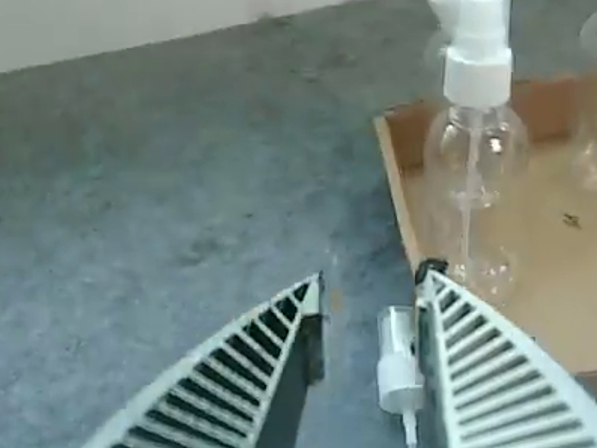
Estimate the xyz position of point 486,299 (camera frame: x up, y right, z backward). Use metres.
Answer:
(-0.035, 0.085, -0.306)

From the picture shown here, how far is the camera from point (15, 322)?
1.176 ft

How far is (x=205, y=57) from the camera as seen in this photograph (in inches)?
18.53

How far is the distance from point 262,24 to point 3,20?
0.18 meters

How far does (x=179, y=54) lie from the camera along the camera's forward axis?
0.48 m

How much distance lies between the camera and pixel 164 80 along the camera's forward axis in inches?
18.25

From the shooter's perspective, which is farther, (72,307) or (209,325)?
(72,307)

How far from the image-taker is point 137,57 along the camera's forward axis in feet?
1.60

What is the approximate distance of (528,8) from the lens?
433 mm

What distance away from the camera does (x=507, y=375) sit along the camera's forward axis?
0.10m

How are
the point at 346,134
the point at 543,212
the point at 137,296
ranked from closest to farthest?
1. the point at 543,212
2. the point at 137,296
3. the point at 346,134

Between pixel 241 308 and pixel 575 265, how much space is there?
6.24 inches

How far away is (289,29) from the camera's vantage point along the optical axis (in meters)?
0.47

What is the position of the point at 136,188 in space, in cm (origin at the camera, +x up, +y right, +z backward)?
(2.1, -9.4, -40.2)

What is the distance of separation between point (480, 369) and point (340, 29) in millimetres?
392

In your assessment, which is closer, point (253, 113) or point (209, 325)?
point (209, 325)

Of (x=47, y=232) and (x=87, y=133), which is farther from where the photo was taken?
(x=87, y=133)

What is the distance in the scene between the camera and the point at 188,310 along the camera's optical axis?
0.34 m

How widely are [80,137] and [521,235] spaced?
0.922 feet

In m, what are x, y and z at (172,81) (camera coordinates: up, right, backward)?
(0.096, -0.085, -0.461)

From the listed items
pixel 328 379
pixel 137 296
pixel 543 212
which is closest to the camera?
pixel 328 379

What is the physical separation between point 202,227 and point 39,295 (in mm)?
90

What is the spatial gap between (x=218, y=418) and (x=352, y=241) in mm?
250
